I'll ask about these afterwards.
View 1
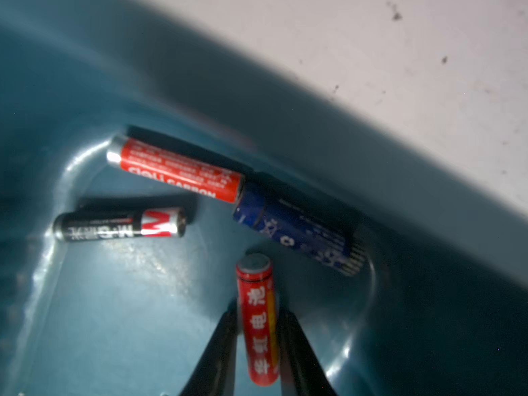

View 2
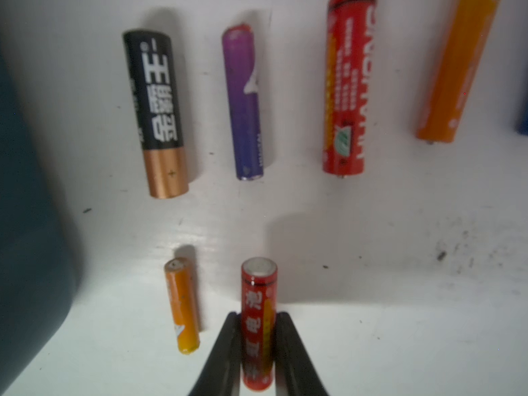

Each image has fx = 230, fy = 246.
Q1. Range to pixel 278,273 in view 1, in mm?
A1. roughly 89 mm

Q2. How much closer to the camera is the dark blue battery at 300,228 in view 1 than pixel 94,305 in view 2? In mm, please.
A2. 30 mm

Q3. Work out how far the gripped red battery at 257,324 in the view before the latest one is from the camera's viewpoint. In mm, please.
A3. roughly 83 mm

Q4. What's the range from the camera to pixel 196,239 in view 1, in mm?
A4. roughly 82 mm

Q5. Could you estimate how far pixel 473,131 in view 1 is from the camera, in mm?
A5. roughly 85 mm

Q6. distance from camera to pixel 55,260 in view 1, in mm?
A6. roughly 79 mm

